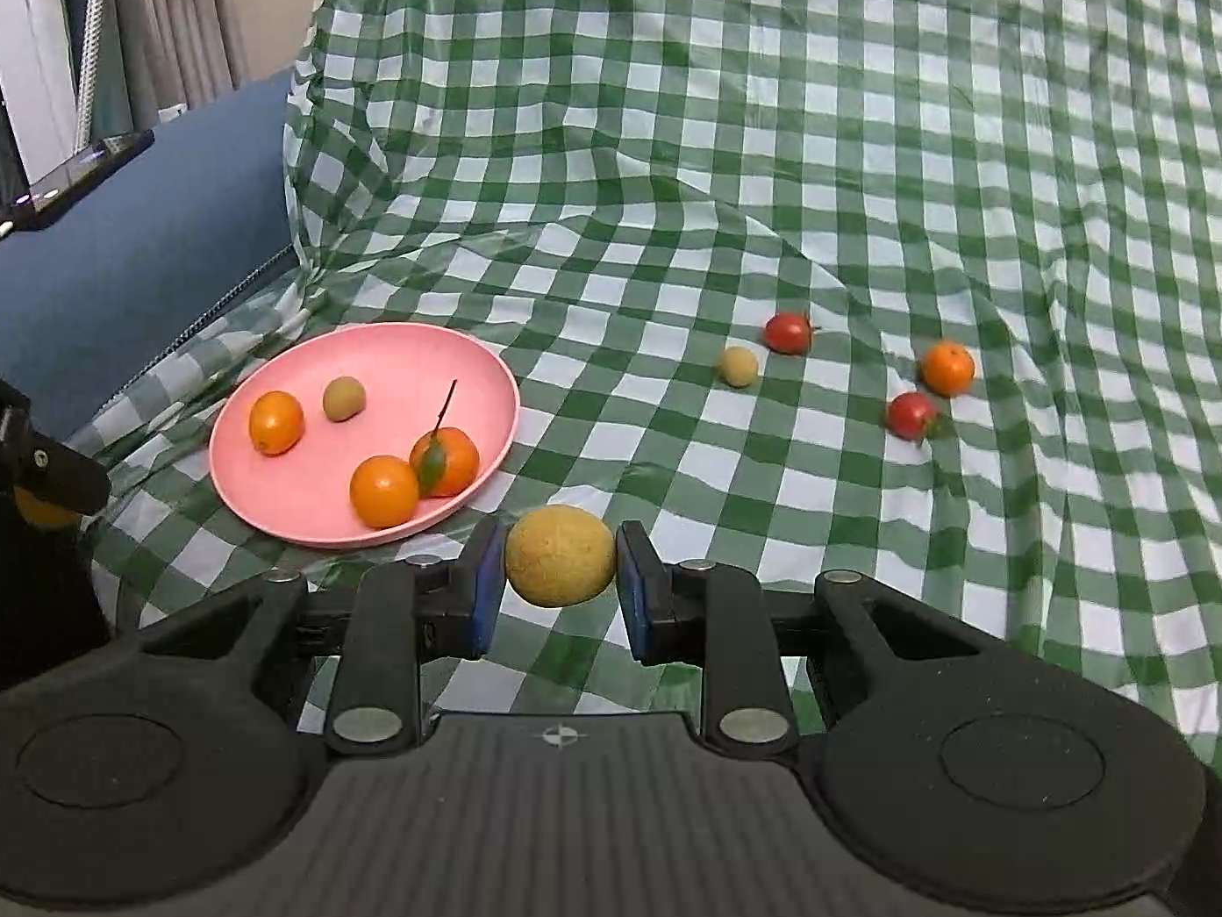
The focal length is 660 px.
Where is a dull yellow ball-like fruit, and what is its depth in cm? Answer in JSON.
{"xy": [737, 365], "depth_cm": 42.3}
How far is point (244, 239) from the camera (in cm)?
50.0
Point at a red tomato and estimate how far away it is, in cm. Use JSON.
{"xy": [786, 333], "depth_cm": 44.6}
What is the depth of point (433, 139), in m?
0.670
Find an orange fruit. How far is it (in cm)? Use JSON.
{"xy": [382, 483], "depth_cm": 32.9}
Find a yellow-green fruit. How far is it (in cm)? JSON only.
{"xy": [557, 547], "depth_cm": 13.2}
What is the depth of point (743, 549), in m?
0.324
